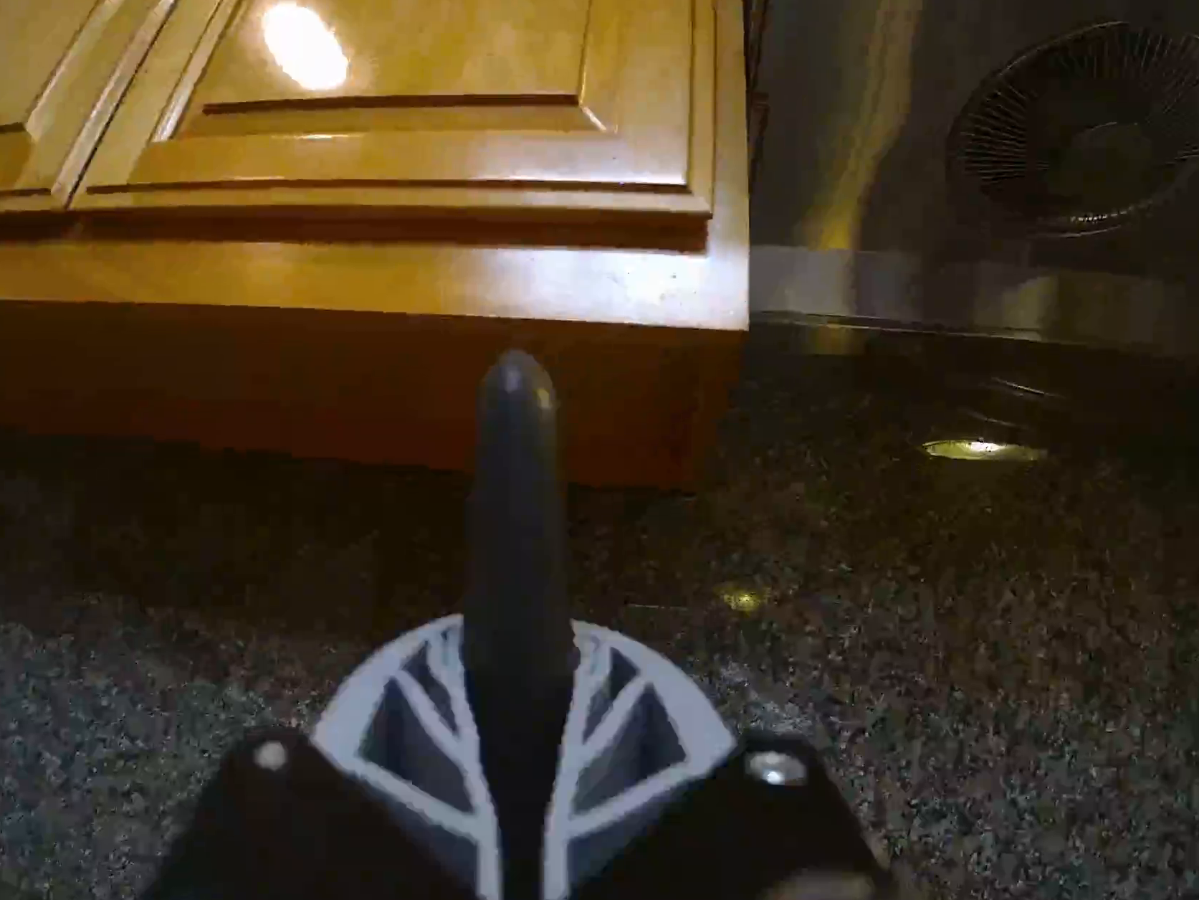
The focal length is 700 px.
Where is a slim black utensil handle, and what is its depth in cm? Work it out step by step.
Position in the image: (516, 609)
Opposite edges: (463, 636), (570, 629)
Span in pixels = √((570 − 463)² + (636 − 629)²) = 107 px
True span ≈ 1.6 cm
Depth = focal length × true span / span in pixels = 700 × 1.6 / 107 = 10.5 cm
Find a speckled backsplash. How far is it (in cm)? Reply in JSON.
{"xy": [1089, 679], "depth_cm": 50.1}
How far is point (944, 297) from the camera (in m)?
0.58
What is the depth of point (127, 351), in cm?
49.2
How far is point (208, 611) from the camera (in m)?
0.63
